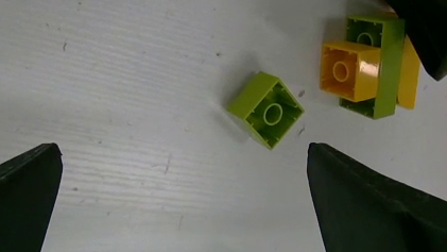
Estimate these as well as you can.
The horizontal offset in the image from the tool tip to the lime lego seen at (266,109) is 45 millimeters right.
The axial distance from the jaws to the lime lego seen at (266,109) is 66 millimeters.
